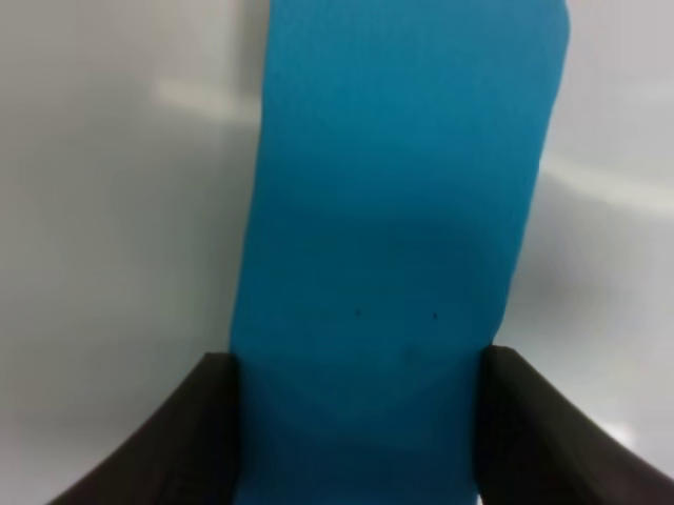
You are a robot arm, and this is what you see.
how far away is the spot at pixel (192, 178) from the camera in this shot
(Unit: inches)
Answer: 4.4 inches
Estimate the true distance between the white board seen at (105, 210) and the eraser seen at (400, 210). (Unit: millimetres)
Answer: 52 millimetres
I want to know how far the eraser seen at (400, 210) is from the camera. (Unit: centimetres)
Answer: 11.0 centimetres
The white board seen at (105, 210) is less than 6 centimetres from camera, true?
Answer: no
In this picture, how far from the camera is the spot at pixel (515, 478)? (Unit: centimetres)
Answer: 9.7 centimetres
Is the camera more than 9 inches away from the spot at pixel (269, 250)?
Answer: no
